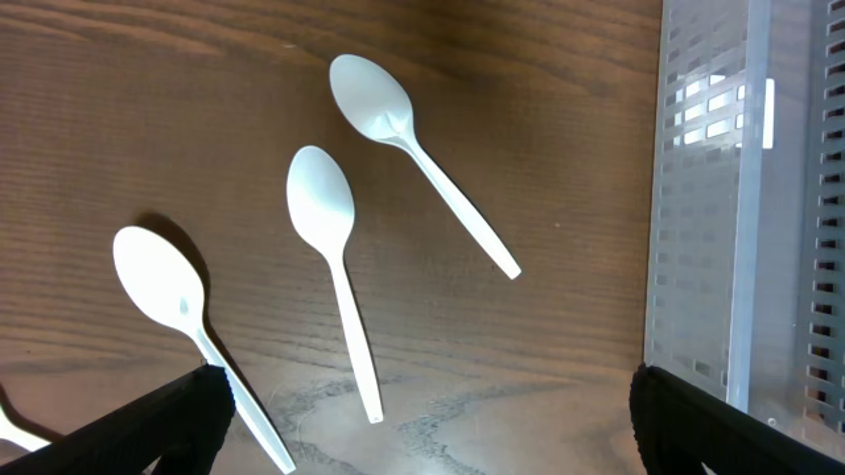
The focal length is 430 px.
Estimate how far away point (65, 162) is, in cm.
24.0
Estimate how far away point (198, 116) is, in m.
0.246
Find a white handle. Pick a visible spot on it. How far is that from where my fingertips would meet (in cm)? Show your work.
Where the fingertips would meet: pixel (421, 390), depth ≈ 9.5 cm
White handle: pixel (353, 327), depth ≈ 25.6 cm
Ahead = object depth - fingertip depth = 25.6 - 9.5 = 16.1 cm
Right of the fingertips ≈ -4.2 cm
Down from the fingertips ≈ 2.0 cm
Total distance = sqrt(ahead^2 + right^2 + down^2) = sqrt(16.1^2 + (-4.2)^2 + 2.0^2) = 16.8 cm
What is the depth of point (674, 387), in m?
0.080
